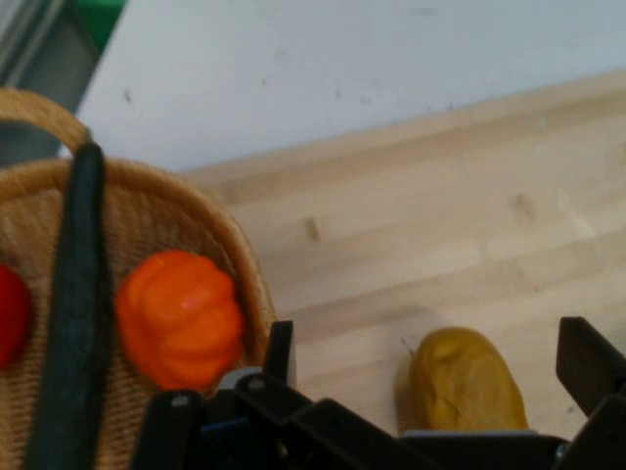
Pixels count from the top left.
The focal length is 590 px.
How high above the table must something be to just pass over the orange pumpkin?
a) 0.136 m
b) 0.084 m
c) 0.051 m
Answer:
b)
